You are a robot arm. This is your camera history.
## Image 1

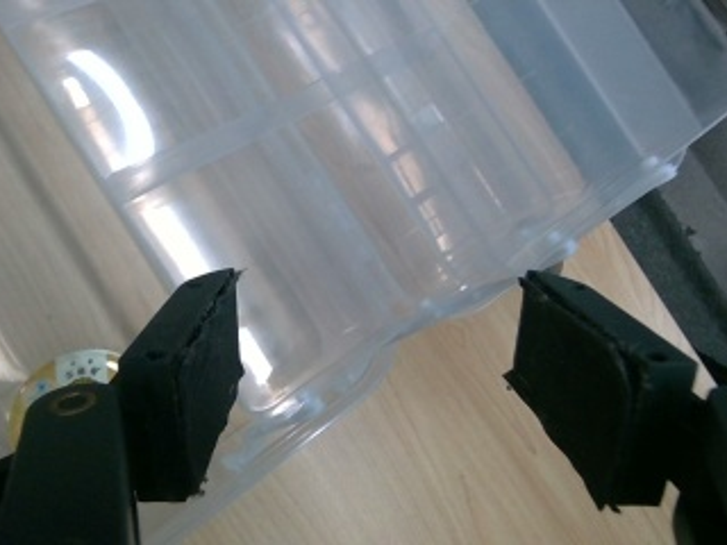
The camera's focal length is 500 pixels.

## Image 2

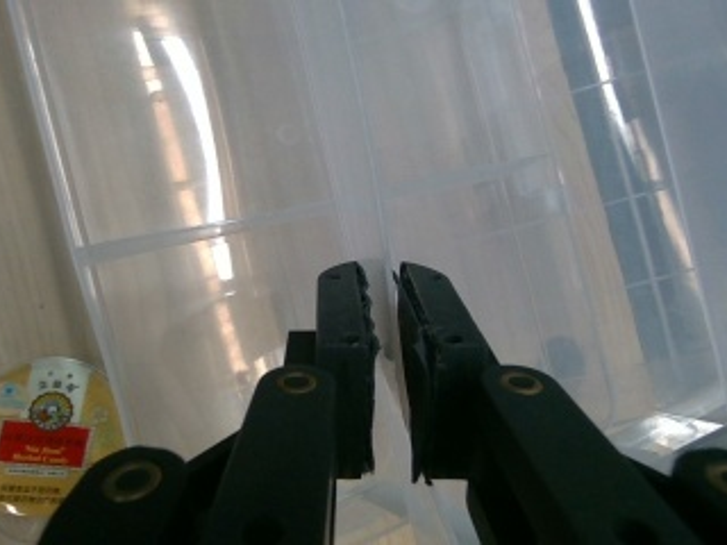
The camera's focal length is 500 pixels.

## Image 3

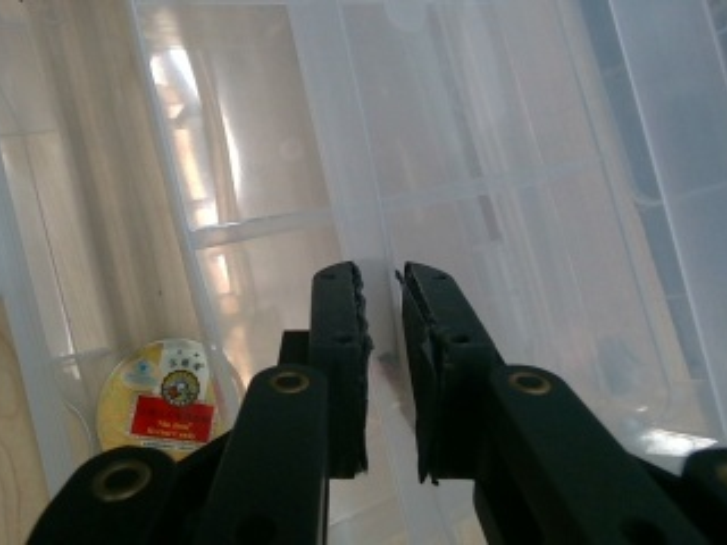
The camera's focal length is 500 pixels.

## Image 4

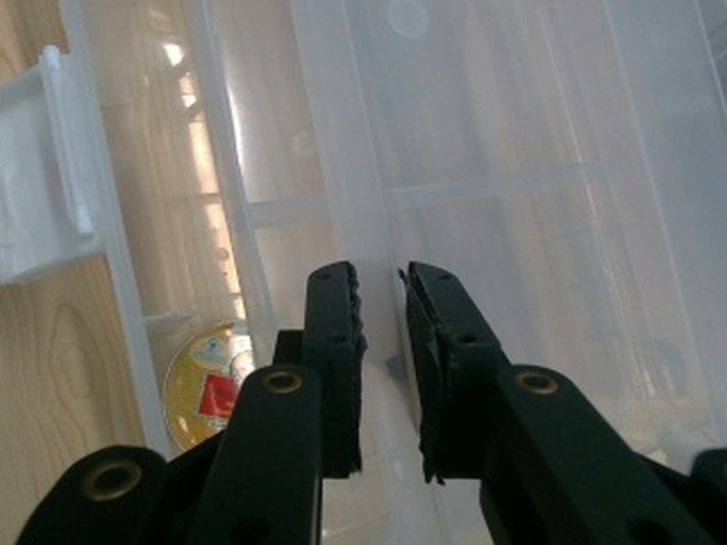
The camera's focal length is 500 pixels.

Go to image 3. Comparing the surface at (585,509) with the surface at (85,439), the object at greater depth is the surface at (85,439).
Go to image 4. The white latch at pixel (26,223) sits 16.3 centimetres from the camera.
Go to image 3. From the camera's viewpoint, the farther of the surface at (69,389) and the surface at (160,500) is the surface at (69,389).
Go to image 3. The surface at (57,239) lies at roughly 24.3 centimetres from the camera.
